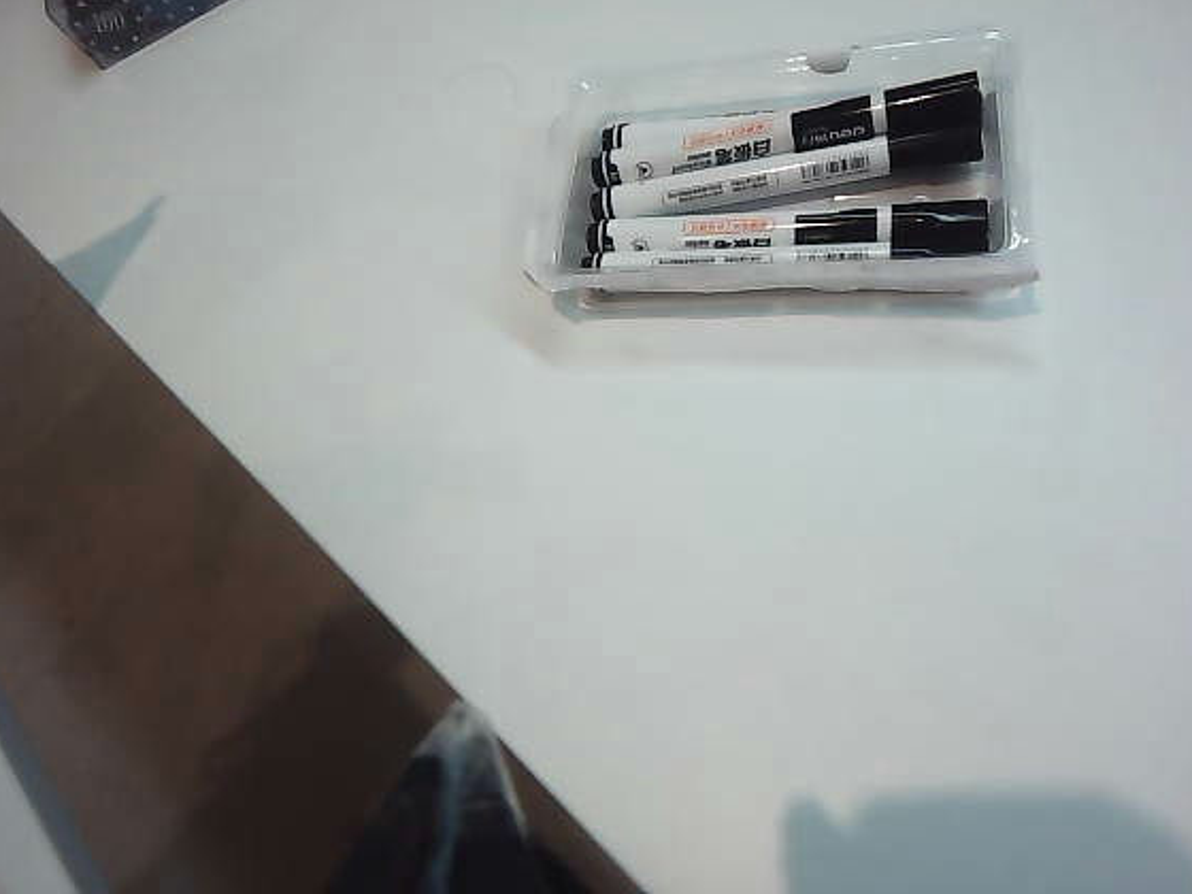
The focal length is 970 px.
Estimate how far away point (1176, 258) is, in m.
0.320
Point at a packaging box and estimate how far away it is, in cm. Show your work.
Pixel: (577, 254)
Edge pixels: (541, 209), (1017, 156)
Size in the image = sqrt((1017 - 541)**2 + (209 - 156)**2) = 479 px
Physical size ~ 17.4 cm
Distance = focal length * physical size / size in the image = 970 * 17.4 / 479 = 35.2 cm
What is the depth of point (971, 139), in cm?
34.0
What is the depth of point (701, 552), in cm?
32.3
